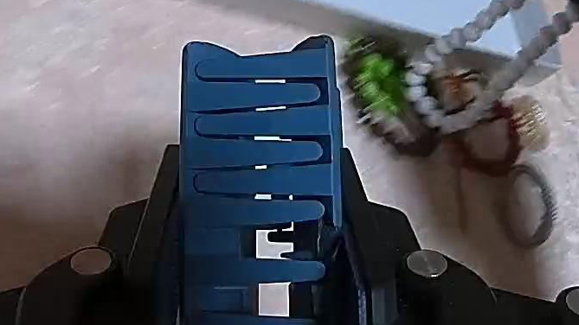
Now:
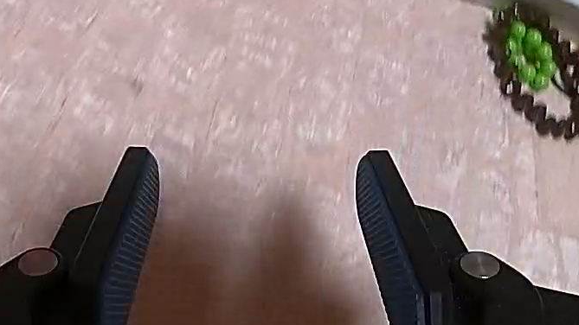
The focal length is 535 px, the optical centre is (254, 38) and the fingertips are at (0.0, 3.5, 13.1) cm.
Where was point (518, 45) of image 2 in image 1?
[372, 75]
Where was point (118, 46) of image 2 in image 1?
[4, 127]
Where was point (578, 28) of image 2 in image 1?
[429, 49]
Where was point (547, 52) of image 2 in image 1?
[399, 78]
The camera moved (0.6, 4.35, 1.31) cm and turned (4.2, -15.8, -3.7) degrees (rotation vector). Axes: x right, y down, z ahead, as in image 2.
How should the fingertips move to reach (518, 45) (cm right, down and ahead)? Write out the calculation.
In image 1: (372, 75)
Lens distortion: large, but it has little effect on this depth
With the camera's turn undone = (372, 75) rotated by (-4.2, 15.8, 3.7) degrees = (539, 135)
Disparity in y = 135 − 45 = 90 px
Pixels from centre = 135 − 38 = 97 px
Depth = (focal length × move down − pixels from centre × move ahead) ÷ disparity = (535 × 4.35 − 97 × 1.31) ÷ 90 = (2327.25 − 127.07) ÷ 90 = 2200.18 ÷ 90 = 24.4 cm
Right of the camera ≈ 13.2 cm
Down from the camera ≈ 0.3 cm
From the fingertips = (right, down, depth) − fingertips = (13.2, 0.3, 24.4) − (0.0, 3.5, 13.1) = (13.2, -3.2, 11.3) cm
Between the fingers? no
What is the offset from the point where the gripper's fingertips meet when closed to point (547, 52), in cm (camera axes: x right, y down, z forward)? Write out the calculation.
In image 1: (399, 78)
Lens distortion: large, but it has little effect on this depth
With the camera's turn undone = (399, 78) rotated by (-4.2, 15.8, 3.7) degrees = (573, 141)
Disparity in y = 141 − 52 = 89 px
Pixels from centre = 141 − 38 = 103 px
Depth = (focal length × move down − pixels from centre × move ahead) ÷ disparity = (535 × 4.35 − 103 × 1.31) ÷ 89 = (2327.25 − 134.93) ÷ 89 = 2192.32 ÷ 89 = 24.6 cm
Right of the camera ≈ 15.1 cm
Down from the camera ≈ 0.7 cm
From the fingertips = (right, down, depth) − fingertips = (15.1, 0.7, 24.6) − (0.0, 3.5, 13.1) = (15.1, -2.8, 11.5) cm
Between the fingers? no
